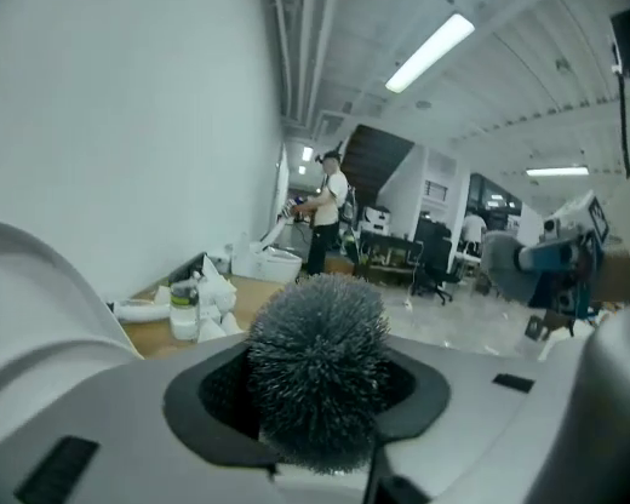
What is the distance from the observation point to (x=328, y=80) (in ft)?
6.219

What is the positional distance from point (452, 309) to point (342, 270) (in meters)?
1.891

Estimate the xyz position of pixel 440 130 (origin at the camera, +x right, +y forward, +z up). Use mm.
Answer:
(2163, 2415, 2029)

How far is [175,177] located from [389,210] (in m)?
4.081

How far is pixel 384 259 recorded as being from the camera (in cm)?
291.7

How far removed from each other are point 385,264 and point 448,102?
2.575 m

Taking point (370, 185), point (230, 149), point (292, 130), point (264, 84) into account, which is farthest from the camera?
point (370, 185)

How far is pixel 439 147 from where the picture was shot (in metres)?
2.795

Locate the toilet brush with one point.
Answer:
(318,368)

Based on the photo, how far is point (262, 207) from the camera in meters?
2.576

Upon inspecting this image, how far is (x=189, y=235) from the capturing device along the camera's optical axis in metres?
0.764

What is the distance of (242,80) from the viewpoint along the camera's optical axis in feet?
2.861

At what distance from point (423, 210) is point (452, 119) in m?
2.118

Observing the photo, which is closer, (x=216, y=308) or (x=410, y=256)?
(x=216, y=308)

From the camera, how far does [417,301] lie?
2.589m

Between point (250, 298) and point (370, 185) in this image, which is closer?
point (250, 298)

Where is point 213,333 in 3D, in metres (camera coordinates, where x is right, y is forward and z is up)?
(-0.224, 0.359, -0.187)

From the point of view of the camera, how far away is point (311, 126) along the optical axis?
297.9cm
